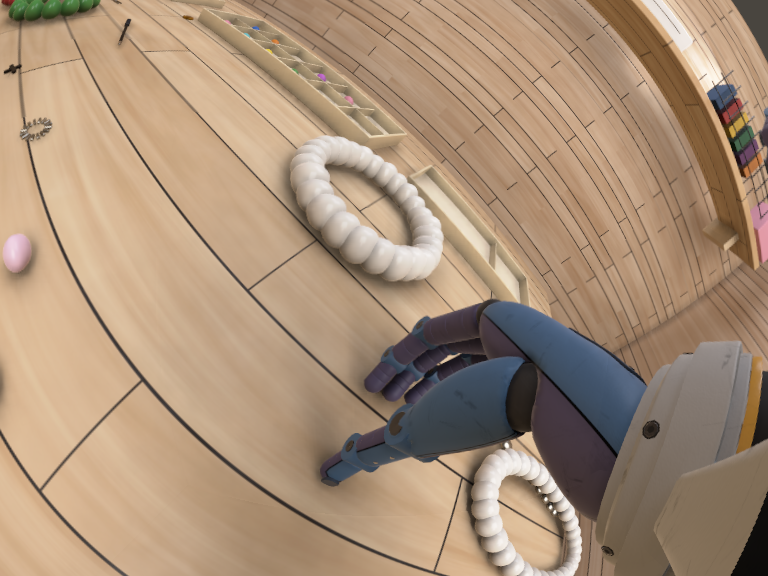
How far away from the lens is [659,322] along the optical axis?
37.03 inches

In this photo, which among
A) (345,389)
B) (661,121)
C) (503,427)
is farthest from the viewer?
(661,121)

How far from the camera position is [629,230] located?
2.784ft

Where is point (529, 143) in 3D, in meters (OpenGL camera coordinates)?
(0.523, 0.520, -0.866)

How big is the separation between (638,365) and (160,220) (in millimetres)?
1568

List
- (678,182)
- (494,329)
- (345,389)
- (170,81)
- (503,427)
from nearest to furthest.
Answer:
(503,427) → (494,329) → (345,389) → (170,81) → (678,182)

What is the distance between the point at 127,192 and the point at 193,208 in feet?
0.18

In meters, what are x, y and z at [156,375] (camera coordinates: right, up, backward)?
(-0.117, -0.045, -0.113)

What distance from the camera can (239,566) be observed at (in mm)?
83

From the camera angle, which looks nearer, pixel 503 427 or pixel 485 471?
pixel 503 427

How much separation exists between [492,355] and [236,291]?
155 mm

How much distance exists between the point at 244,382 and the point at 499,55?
1.16m

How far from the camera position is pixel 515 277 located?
23.35 inches

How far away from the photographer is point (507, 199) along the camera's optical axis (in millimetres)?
1003

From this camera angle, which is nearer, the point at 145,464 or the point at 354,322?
the point at 145,464

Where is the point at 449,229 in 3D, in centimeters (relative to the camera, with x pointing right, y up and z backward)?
(10.2, 9.1, -43.8)

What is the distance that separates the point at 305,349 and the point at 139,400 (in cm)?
11.1

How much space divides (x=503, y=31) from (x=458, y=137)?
0.46m

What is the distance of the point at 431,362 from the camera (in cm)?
19.4

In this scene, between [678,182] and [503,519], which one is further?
[678,182]

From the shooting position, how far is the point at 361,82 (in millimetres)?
952

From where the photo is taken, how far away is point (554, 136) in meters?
0.81

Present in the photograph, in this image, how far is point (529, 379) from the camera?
0.246ft
